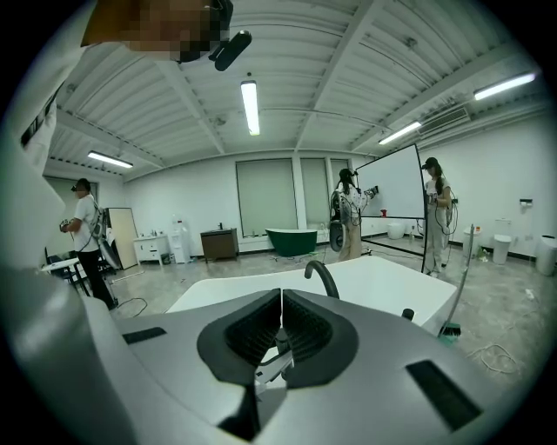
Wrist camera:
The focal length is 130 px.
hey which is further back, the spot at (324, 214) or the spot at (210, 132)
The spot at (324, 214).
How much distance separates the camera from the spot at (278, 129)?
About 11.0 feet.
How far away from the viewer does the spot at (200, 272) sit?
About 9.9 feet.
In this picture, how far from the camera is the spot at (322, 118)?
About 9.4 feet.
